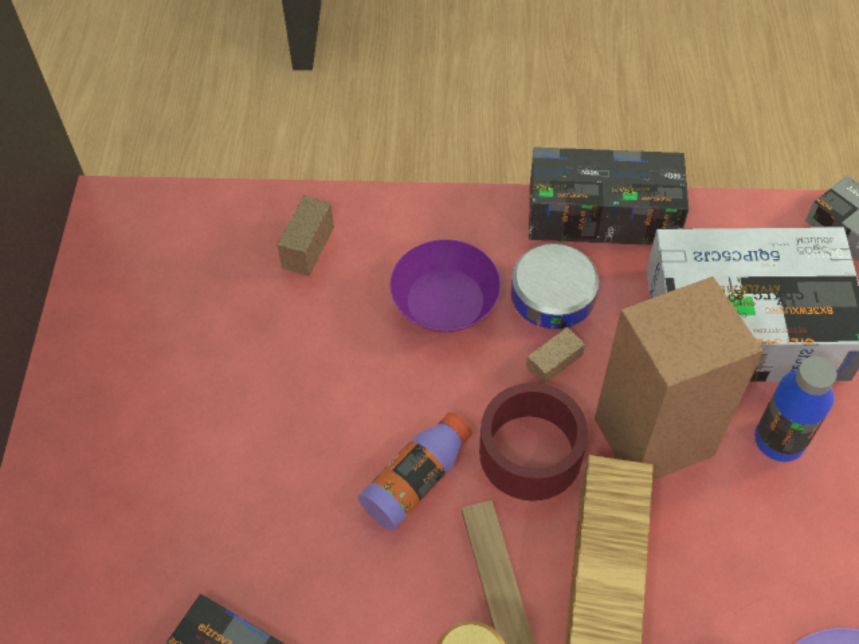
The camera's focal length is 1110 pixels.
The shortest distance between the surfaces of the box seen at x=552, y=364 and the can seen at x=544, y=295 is 1 cm.
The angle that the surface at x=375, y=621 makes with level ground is 0 deg.
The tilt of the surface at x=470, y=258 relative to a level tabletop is 62 deg.
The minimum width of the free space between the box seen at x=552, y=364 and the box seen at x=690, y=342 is 6 cm.
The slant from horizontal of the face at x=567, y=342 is 0 deg.
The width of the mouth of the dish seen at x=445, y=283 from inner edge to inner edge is 11 cm.
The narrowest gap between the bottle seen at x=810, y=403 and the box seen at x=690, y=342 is 4 cm.
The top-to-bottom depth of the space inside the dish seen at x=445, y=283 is 3 cm.
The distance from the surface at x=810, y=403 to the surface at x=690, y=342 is 15 cm.
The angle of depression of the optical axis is 57 deg.
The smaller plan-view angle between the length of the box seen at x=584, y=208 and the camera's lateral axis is 4 deg.
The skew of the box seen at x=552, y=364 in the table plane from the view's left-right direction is 40 deg.
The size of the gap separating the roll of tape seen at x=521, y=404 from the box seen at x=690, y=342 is 2 cm.
